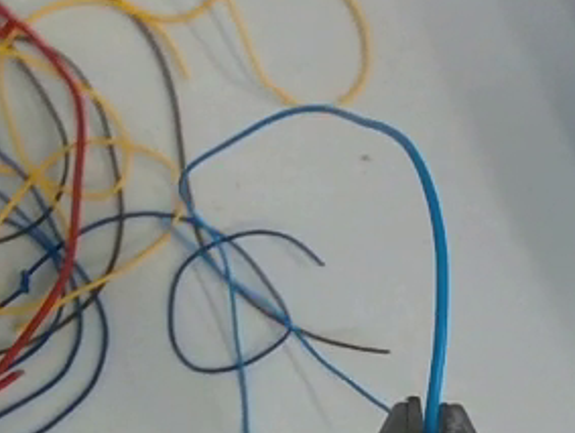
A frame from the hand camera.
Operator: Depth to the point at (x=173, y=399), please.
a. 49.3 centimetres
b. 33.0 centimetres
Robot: b
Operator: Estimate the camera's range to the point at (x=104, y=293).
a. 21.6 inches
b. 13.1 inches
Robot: b
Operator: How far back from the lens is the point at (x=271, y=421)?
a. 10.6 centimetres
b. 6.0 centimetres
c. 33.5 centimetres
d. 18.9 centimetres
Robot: c
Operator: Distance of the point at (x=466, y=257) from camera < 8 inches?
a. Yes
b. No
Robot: b
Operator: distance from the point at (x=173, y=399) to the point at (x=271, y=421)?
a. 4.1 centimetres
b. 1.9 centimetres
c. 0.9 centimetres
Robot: a
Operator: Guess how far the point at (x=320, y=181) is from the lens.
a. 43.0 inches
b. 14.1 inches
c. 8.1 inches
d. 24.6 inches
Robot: b
